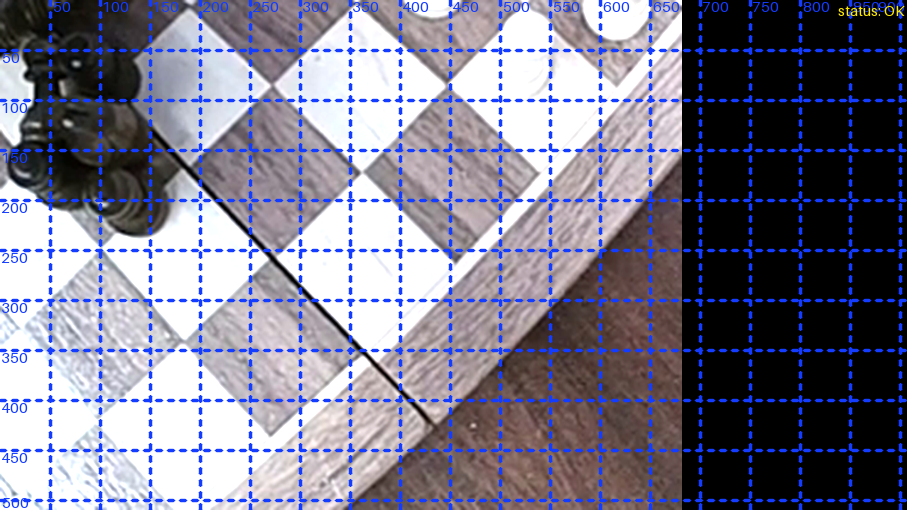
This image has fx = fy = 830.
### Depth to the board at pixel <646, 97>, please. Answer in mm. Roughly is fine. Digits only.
195

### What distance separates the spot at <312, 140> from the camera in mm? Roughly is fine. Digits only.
197

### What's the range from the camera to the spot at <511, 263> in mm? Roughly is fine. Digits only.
193

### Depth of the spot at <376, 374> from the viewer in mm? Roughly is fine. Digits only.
192

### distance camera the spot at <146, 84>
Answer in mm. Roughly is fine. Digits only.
200

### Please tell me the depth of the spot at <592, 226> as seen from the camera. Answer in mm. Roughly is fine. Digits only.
193

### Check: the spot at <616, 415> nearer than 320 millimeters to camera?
yes

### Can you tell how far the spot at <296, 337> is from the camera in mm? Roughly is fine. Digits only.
194

